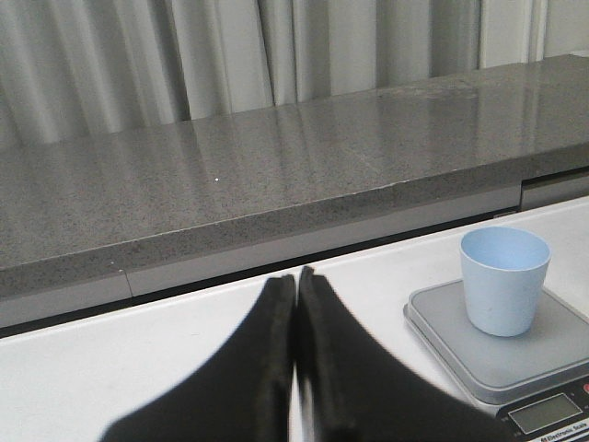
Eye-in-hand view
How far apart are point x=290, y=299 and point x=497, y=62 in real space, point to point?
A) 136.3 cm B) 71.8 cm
A) 136.3 cm
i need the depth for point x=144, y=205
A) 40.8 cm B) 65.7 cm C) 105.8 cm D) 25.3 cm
B) 65.7 cm
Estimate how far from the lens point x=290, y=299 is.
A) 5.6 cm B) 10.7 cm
B) 10.7 cm
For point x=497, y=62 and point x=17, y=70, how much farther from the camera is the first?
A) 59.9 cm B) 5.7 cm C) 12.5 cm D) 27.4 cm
D) 27.4 cm
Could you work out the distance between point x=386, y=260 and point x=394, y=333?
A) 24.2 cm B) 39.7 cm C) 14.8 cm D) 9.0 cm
C) 14.8 cm
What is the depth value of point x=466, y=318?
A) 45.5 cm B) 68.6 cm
A) 45.5 cm
